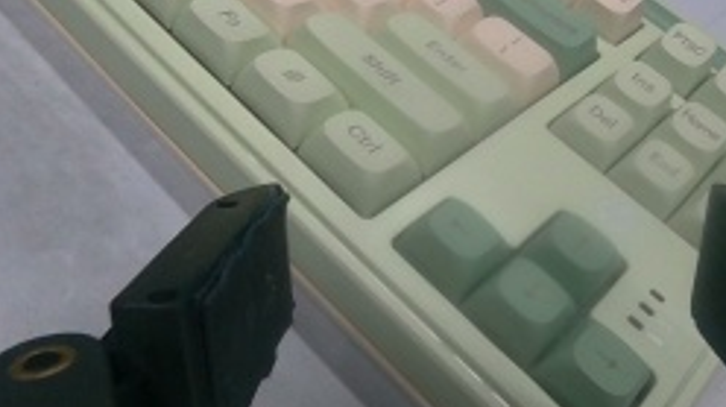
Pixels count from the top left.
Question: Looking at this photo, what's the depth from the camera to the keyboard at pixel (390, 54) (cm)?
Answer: Around 16.1 cm.

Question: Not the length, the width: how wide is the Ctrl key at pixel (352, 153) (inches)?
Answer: Around 0.9 in.

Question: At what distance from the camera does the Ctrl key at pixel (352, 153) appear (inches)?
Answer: Around 5.3 in.

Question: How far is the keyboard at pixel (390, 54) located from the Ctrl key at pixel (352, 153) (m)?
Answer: Around 0.039 m.

